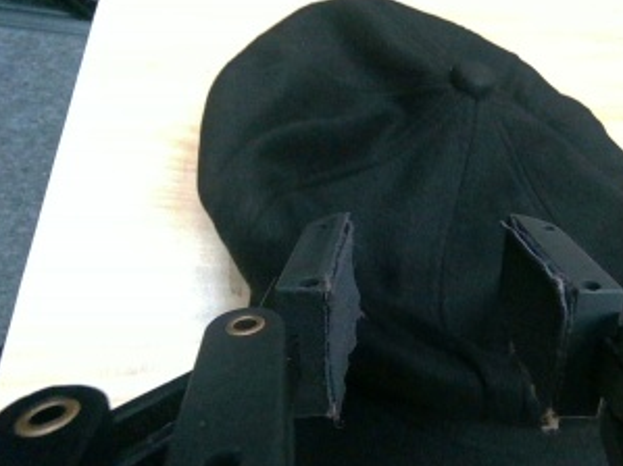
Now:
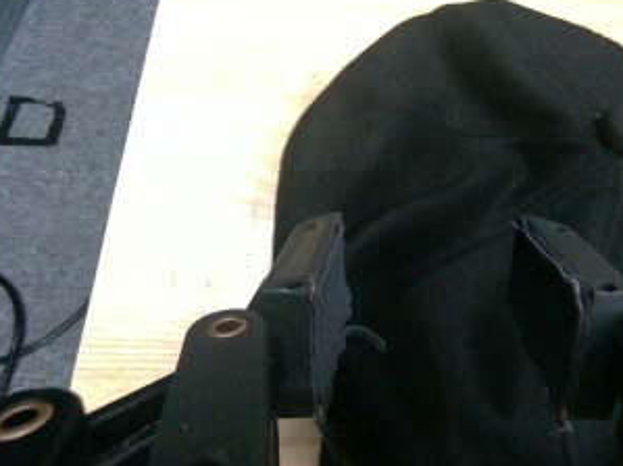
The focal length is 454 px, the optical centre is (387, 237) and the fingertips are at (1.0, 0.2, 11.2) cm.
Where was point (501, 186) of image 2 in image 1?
[384, 125]
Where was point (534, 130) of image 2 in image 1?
[408, 83]
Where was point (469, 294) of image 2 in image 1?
[363, 204]
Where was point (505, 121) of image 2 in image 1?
[386, 79]
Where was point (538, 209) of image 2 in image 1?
[412, 139]
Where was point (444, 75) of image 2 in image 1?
[340, 47]
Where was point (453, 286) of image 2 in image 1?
[348, 196]
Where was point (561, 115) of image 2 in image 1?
[424, 69]
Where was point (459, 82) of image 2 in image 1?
[351, 51]
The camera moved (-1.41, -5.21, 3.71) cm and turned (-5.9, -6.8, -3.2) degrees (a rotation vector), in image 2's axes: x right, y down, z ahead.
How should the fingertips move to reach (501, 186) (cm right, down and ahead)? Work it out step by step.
Match in image 1: (384, 125)
Lens distortion: small
Corrected for the turn = (384, 125) rotated by (5.9, 6.8, 3.2) degrees = (447, 74)
Shift in y = 74 - 186 = -112 px
Pixels from centre = 74 - 237 = -163 px
Depth = (focal length · move down - pixels from centre · move ahead) / shift = (454 · (-5.21) - (-163) · 3.71) / (-112) = (-2365.34 - (-604.73)) / (-112) = -1760.61 / (-112) = 15.7 cm
Right of the camera = (x - centre x) · depth / focal length = (501 - 387) · 15.7 / 454 = 3.9 cm
Down from the camera = (y - centre y) · depth / focal length = (186 - 237) · 15.7 / 454 = -1.8 cm
Offset = (right, down, depth) - fingertips = (3.9, -1.8, 15.7) - (1.0, 0.2, 11.2) = (2.9, -2.0, 4.5) cm
Between the fingers? no
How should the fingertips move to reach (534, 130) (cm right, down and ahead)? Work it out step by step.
Match in image 1: (408, 83)
Lens distortion: small
Corrected for the turn = (408, 83) rotated by (5.9, 6.8, 3.2) degrees = (475, 29)
Shift in y = 29 - 130 = -101 px
Pixels from centre = 29 - 237 = -208 px
Depth = (focal length · move down - pixels from centre · move ahead) / shift = (454 · (-5.21) - (-208) · 3.71) / (-101) = (-2365.34 - (-771.68)) / (-101) = -1593.66 / (-101) = 15.8 cm
Right of the camera = (x - centre x) · depth / focal length = (534 - 387) · 15.8 / 454 = 5.1 cm
Down from the camera = (y - centre y) · depth / focal length = (130 - 237) · 15.8 / 454 = -3.7 cm
Offset = (right, down, depth) - fingertips = (5.1, -3.7, 15.8) - (1.0, 0.2, 11.2) = (4.1, -3.9, 4.6) cm
Between the fingers? no
